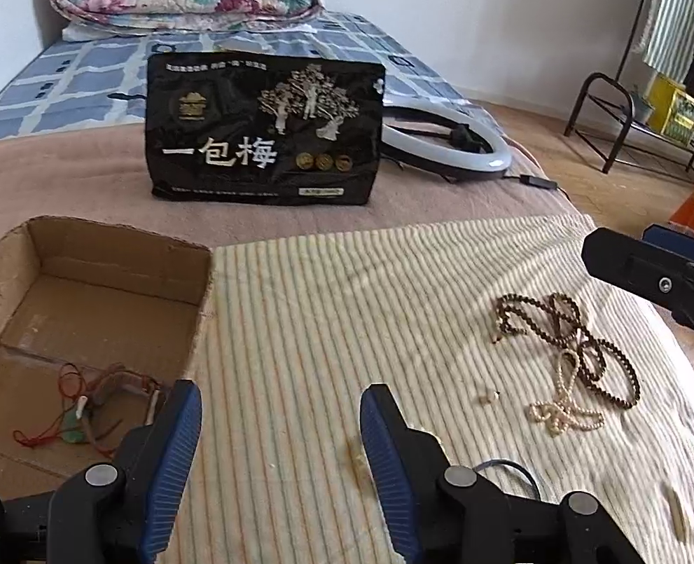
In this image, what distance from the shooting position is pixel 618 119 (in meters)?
1.520

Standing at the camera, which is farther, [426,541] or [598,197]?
[598,197]

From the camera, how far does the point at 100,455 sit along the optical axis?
0.219 m

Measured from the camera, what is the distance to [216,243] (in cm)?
38.0

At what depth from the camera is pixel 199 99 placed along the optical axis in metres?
0.368

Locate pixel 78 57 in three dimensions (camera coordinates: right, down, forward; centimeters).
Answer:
(-59.3, -52.6, 75.3)

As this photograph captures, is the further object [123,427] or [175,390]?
[123,427]

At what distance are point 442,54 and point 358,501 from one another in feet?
6.099

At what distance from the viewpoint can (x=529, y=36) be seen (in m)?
1.659

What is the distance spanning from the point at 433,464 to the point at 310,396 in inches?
8.38

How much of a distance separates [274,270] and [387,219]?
0.153m

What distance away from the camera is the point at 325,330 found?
1.098 feet

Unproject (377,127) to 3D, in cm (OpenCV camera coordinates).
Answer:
(3.4, -15.5, 41.9)

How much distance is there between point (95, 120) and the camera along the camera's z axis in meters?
0.521

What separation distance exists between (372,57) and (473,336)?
86.9 centimetres

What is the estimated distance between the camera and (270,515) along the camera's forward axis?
22.7 cm

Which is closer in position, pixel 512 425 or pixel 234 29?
pixel 512 425
